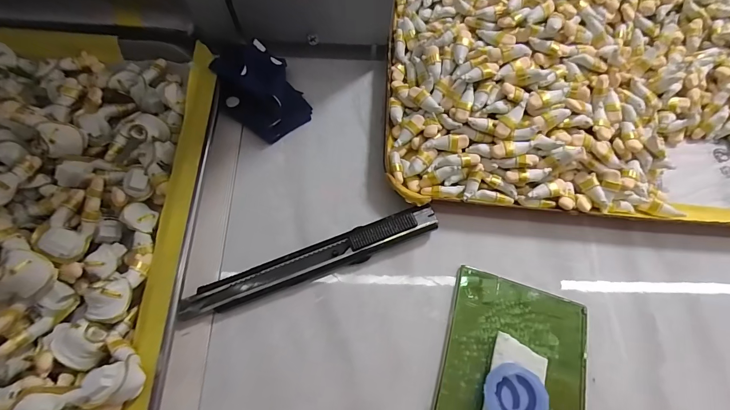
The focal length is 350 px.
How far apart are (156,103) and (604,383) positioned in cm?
27.4

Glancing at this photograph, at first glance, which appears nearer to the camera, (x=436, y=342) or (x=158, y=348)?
(x=158, y=348)

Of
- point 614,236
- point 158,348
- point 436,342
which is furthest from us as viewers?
point 614,236

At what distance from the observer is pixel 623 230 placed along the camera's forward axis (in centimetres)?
19.2

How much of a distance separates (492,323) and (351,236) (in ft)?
0.27

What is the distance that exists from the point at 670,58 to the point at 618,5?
44 mm

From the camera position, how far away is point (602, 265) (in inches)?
7.28

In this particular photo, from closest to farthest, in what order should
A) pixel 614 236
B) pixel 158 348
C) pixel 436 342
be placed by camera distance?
pixel 158 348 < pixel 436 342 < pixel 614 236

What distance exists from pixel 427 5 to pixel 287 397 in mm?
232

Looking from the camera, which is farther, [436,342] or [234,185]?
[234,185]

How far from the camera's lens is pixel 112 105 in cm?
19.7

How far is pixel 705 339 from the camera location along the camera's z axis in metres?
0.17

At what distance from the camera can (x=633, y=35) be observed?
20.6 cm

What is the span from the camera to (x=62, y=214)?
0.528 feet

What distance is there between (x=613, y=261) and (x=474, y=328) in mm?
86

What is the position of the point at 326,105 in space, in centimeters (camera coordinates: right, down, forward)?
(-2.4, -6.1, 21.4)

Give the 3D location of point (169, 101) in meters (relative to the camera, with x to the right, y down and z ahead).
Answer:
(-0.106, -0.056, 0.190)

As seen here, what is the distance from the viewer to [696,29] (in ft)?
0.68

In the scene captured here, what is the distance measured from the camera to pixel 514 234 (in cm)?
19.2

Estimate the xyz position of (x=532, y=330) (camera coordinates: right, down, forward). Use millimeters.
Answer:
(81, 61, 169)

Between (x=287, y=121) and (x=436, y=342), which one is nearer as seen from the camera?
(x=436, y=342)

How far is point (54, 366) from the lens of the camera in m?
0.14

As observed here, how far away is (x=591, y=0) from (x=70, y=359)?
312mm
